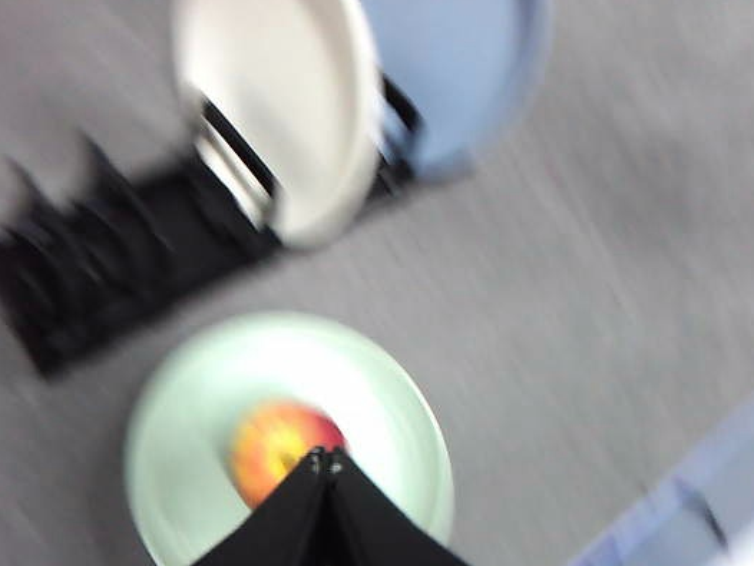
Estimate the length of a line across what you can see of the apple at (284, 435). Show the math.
Real size ≈ 6.4 cm
Opposite edges: (233, 473), (319, 411)
Size in pixels = √((319 - 233)² + (473 - 411)²) = 106 px
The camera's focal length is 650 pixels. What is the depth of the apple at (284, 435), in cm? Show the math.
Depth = focal length · real size / size in pixels = 650 · 6.4 / 106 = 39.2 cm
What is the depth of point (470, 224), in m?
0.562
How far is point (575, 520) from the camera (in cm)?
44.2
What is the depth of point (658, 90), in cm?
67.4
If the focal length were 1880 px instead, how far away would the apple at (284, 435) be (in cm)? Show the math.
Depth = focal length · real size / size in pixels = 1880 · 6.4 / 106 = 113.5 cm
